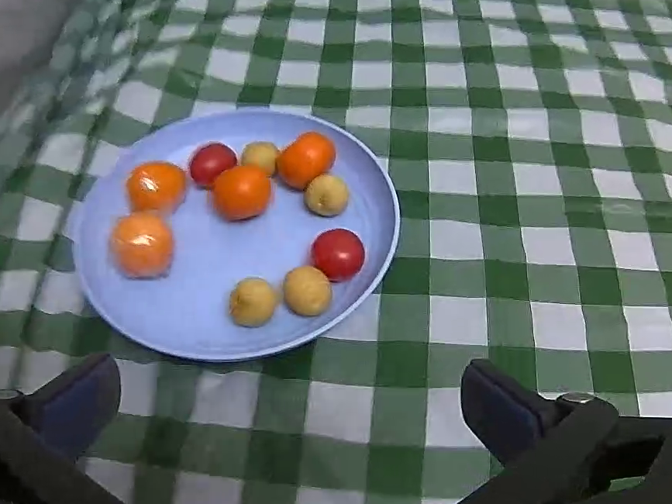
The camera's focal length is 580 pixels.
(1) From this view, does the light blue plate at pixel <177, 314> appear wider than 100 millimeters?
Solution: Yes
(2) In which direction, left or right, would the light blue plate at pixel <177, 314> need to slide to be horizontally centred in this wrist-camera image?
Solution: Right
